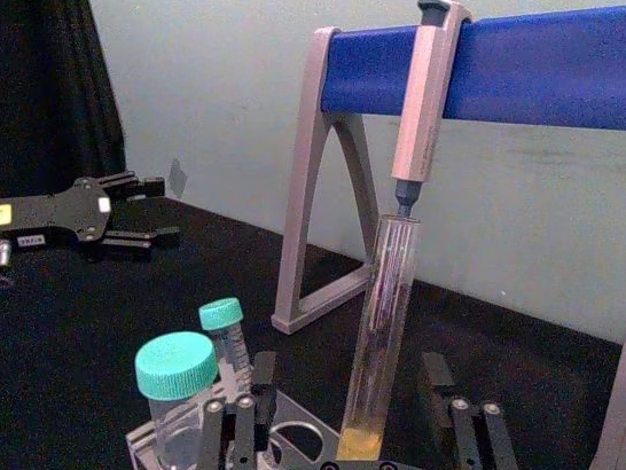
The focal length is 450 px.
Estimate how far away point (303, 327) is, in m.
0.44
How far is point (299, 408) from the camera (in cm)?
23.7
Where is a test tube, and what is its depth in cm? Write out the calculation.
Location: (393, 268)
Opposite edges: (357, 335), (400, 343)
Span in pixels = sqrt((400 - 357)^2 + (343 - 335)^2) = 44 px
True span: about 1.7 cm
Depth = focal length * true span / span in pixels = 450 * 1.7 / 44 = 17.4 cm
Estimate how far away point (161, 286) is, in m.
0.53
